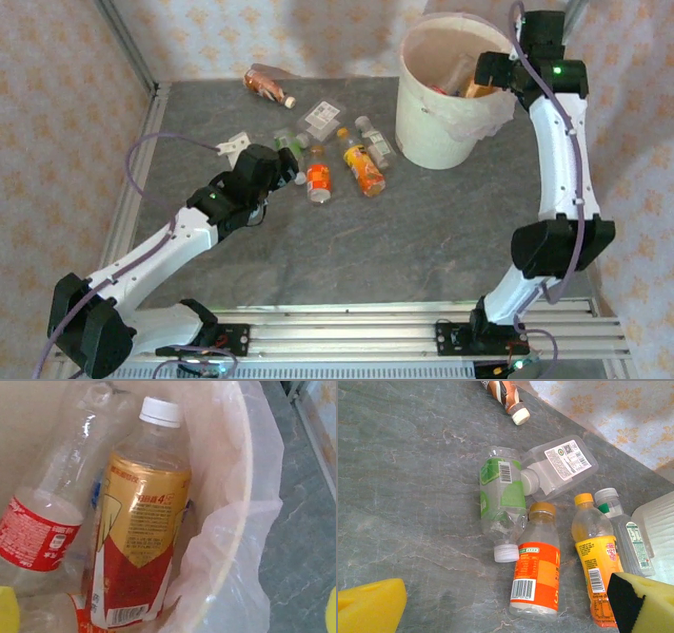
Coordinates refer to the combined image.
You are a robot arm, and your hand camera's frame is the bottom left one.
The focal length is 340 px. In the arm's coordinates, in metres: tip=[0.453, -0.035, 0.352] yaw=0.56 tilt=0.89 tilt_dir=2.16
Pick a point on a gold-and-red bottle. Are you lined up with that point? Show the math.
Gold-and-red bottle: at (142, 529)
Where the gripper would land if it went straight down: (175, 610)
Error right in the picture ≈ -0.024 m
Error up in the picture ≈ 0.059 m
Picture right, in the arm's axes = (cos(yaw), sin(yaw)) = (cos(0.56), sin(0.56)) = (0.847, 0.531)
Picture up, in the arm's axes = (-sin(yaw), cos(yaw)) = (-0.531, 0.847)
Move = error right · picture right + error up · picture up = -0.024 · (0.847, 0.531) + 0.059 · (-0.531, 0.847) = (-0.052, 0.037) m
Goal = tip + move = (0.453, -0.035) + (-0.052, 0.037) = (0.401, 0.002) m
Distance to move = √((-0.052)² + 0.037²) = 0.064 m
Lined up (within 0.02 m)? 0.064 ≥ 0.02, so no
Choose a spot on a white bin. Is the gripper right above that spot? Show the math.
White bin: at (237, 443)
Where the gripper would land if it went straight down: (175, 610)
Error right in the picture ≈ 0.030 m
Error up in the picture ≈ 0.074 m
Picture right, in the arm's axes = (cos(yaw), sin(yaw)) = (cos(0.56), sin(0.56)) = (0.847, 0.531)
Picture up, in the arm's axes = (-sin(yaw), cos(yaw)) = (-0.531, 0.847)
Move = error right · picture right + error up · picture up = 0.030 · (0.847, 0.531) + 0.074 · (-0.531, 0.847) = (-0.014, 0.079) m
Goal = tip + move = (0.453, -0.035) + (-0.014, 0.079) = (0.439, 0.044) m
Distance to move = √((-0.014)² + 0.079²) = 0.080 m
Lined up (within 0.02 m)? 0.080 ≥ 0.02, so no
